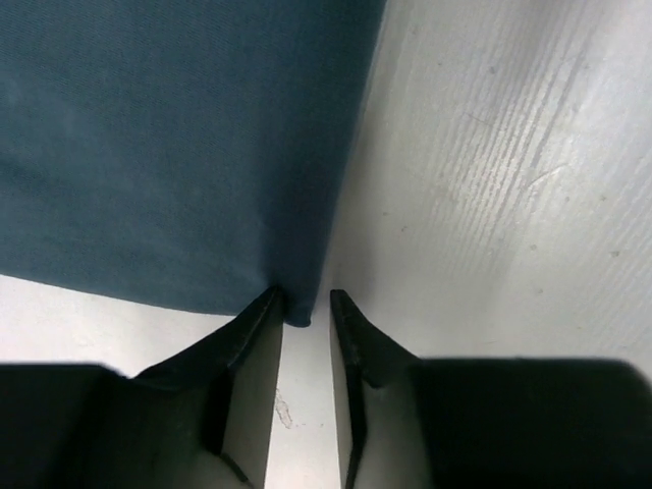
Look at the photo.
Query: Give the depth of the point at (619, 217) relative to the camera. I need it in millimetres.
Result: ~119 millimetres.
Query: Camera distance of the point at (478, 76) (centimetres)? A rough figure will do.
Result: ~11 centimetres.
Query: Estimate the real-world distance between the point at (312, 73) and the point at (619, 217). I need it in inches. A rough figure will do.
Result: ~4 inches.
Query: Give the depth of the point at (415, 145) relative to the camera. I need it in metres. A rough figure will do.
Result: ~0.12 metres.
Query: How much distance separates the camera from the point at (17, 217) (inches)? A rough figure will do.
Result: ~6 inches.
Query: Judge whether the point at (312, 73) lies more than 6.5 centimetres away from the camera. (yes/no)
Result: Yes.
